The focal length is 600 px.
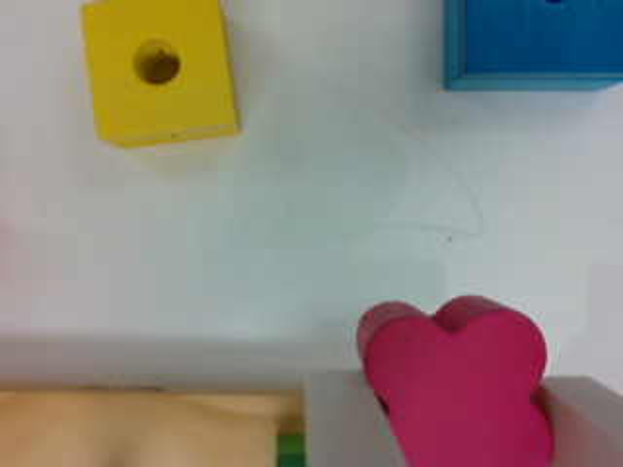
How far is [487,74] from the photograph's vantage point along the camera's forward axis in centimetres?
22.9

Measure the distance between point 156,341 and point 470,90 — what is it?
0.169 meters

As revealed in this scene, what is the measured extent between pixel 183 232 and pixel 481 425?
0.158m

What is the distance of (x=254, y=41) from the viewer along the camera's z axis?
9.82 inches

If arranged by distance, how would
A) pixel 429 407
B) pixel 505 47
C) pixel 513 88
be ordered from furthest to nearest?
pixel 513 88 → pixel 505 47 → pixel 429 407

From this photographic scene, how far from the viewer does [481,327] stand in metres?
0.125

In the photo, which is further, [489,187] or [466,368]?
[489,187]

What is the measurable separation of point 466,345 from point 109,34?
0.557 ft

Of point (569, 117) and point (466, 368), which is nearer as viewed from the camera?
point (466, 368)

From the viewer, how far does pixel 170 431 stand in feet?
0.763

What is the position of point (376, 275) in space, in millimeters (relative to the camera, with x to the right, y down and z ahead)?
(27, 18, 254)

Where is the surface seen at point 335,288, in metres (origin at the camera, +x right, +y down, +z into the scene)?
(0.010, 0.024, 0.253)

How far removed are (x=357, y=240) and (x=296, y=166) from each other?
0.040 meters

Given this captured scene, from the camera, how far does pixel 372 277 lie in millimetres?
254

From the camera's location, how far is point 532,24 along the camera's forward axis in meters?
0.228

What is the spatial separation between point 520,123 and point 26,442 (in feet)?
0.777

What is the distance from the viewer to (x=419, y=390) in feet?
0.409

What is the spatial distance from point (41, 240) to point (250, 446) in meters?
0.118

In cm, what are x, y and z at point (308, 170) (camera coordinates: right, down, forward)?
(-0.2, -2.6, 25.2)

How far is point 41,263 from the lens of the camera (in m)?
0.246

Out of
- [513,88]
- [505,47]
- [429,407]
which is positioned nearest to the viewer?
[429,407]

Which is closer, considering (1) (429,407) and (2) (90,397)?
(1) (429,407)

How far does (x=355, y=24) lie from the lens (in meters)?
0.252
